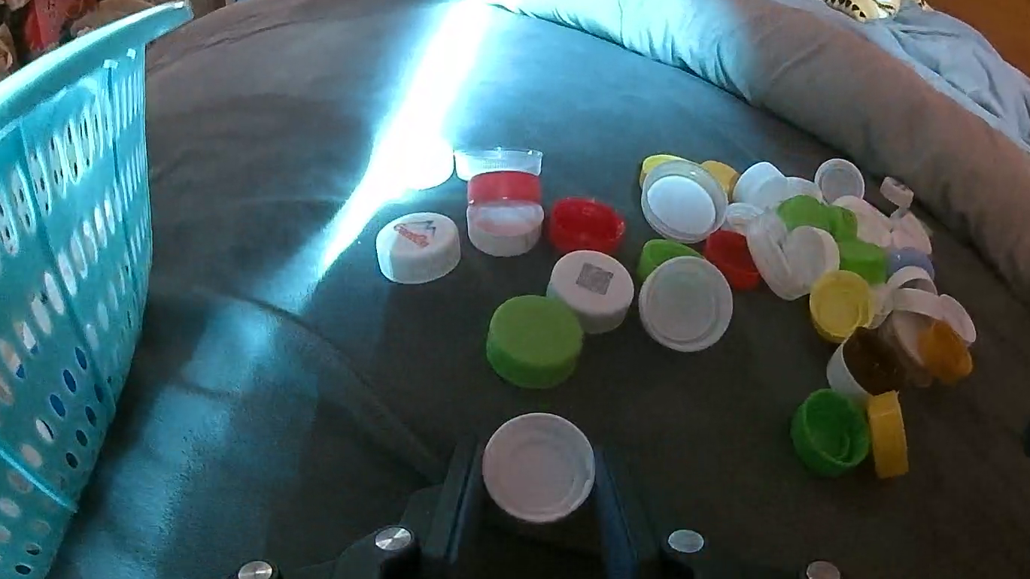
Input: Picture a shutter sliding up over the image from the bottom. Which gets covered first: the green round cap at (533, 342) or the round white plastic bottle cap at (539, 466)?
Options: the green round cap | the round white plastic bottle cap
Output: the round white plastic bottle cap
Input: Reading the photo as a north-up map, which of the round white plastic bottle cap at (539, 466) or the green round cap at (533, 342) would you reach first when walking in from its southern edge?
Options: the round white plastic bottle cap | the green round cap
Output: the round white plastic bottle cap
